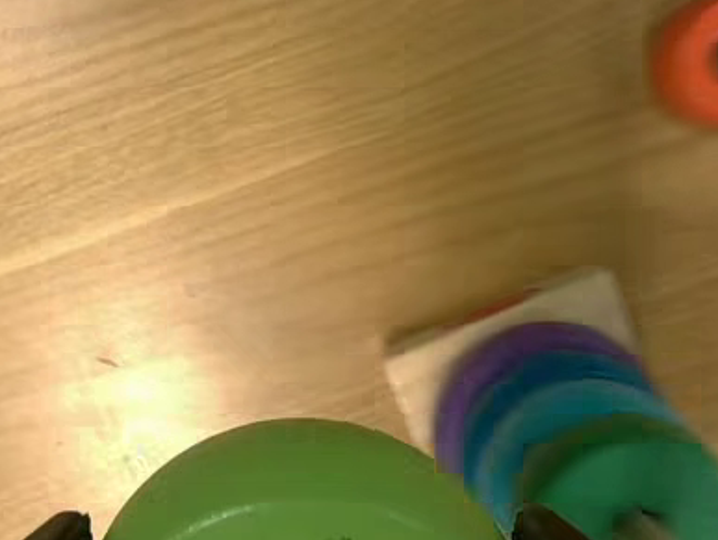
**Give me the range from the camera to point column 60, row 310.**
It's 26.0 cm away.

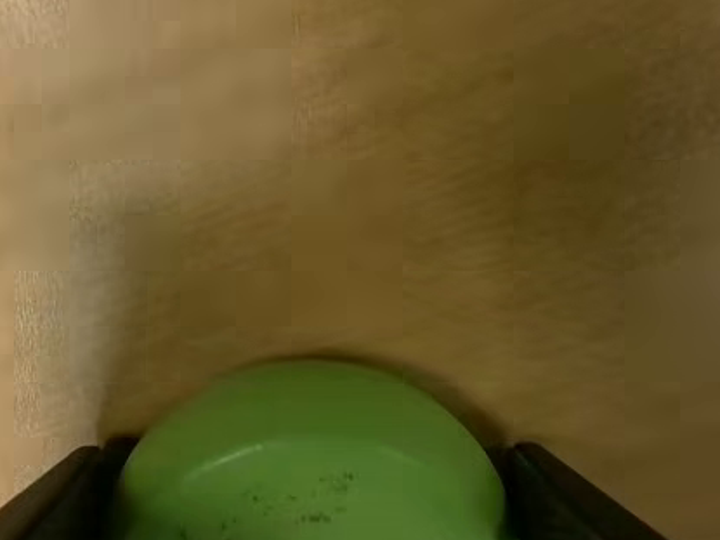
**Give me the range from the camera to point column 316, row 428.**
It's 7.7 cm away.

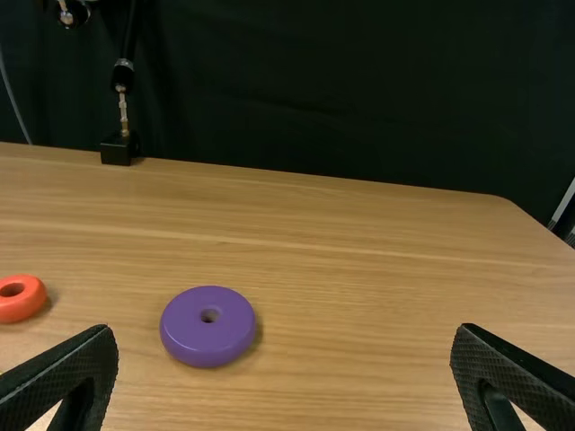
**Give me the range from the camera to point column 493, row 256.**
It's 46.4 cm away.

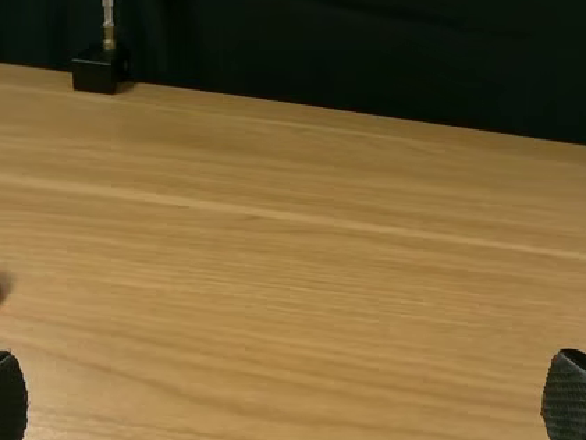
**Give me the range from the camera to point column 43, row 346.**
It's 29.0 cm away.

